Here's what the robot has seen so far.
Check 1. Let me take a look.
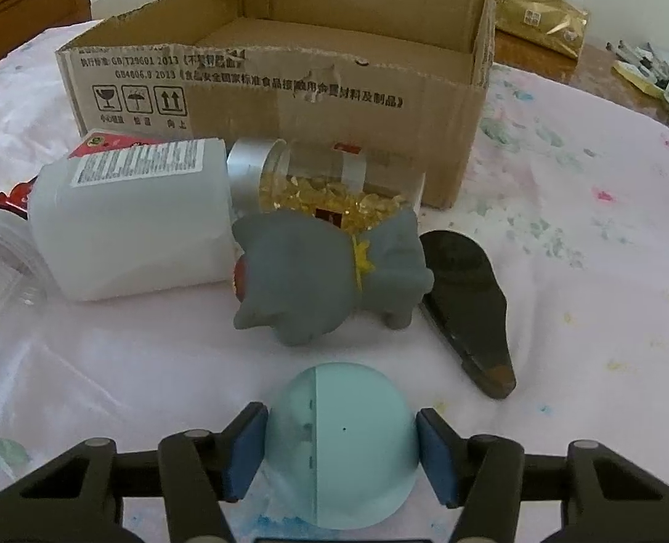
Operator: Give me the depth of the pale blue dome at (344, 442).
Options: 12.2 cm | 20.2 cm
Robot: 12.2 cm
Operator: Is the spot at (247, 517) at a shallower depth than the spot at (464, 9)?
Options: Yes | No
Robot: Yes
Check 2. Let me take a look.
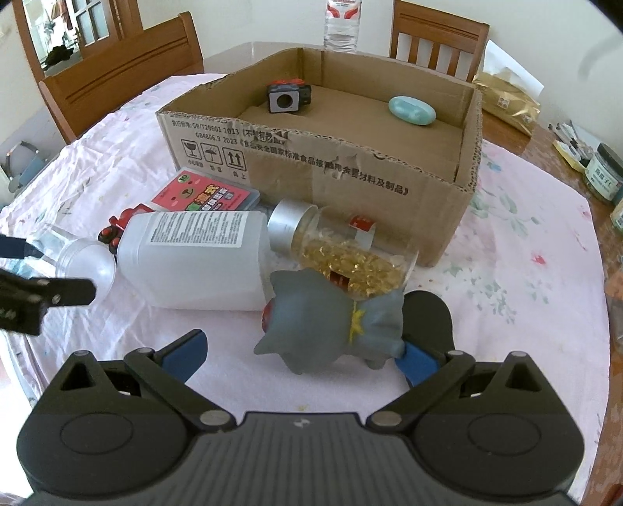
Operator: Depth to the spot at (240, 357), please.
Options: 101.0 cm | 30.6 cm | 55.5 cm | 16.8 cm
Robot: 16.8 cm
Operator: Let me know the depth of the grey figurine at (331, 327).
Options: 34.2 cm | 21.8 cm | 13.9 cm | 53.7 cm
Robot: 13.9 cm
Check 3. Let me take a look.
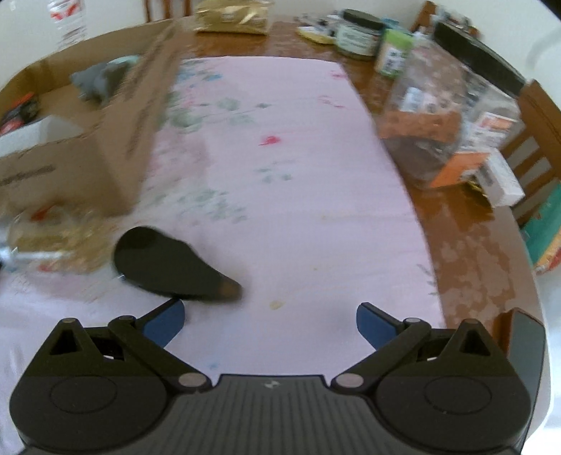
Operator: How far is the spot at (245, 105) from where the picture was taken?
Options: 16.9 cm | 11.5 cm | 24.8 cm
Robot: 24.8 cm
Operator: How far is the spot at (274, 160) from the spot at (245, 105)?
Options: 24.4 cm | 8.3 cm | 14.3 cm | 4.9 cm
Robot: 8.3 cm
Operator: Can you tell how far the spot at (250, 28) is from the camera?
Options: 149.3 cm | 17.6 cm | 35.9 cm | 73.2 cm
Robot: 35.9 cm
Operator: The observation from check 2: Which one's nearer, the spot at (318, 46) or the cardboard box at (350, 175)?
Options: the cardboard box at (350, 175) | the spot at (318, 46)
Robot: the cardboard box at (350, 175)
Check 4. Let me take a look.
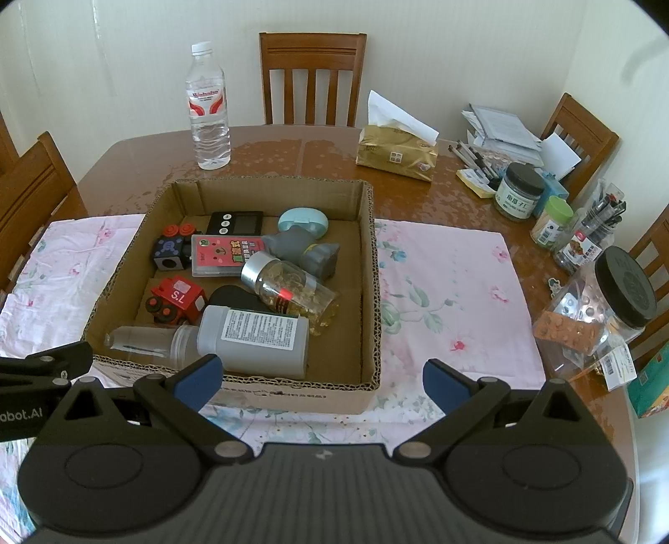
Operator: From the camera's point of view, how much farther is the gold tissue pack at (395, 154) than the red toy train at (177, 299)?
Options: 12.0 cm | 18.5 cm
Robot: 18.5 cm
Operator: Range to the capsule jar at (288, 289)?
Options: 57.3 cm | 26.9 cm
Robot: 26.9 cm
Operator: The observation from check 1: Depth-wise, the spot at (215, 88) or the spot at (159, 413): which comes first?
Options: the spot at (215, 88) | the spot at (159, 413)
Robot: the spot at (159, 413)
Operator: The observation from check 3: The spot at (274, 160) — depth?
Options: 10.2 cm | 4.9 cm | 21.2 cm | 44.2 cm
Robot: 21.2 cm
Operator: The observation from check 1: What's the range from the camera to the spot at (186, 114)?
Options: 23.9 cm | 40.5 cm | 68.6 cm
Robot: 23.9 cm
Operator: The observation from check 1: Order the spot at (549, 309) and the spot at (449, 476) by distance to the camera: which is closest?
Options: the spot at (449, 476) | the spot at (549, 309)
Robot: the spot at (449, 476)
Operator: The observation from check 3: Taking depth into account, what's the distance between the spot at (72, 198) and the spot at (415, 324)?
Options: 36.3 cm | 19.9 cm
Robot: 19.9 cm
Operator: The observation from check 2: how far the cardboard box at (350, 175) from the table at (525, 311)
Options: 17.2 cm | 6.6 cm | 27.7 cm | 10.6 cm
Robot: 17.2 cm
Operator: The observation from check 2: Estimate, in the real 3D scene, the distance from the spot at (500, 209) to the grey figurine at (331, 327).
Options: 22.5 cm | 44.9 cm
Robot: 22.5 cm
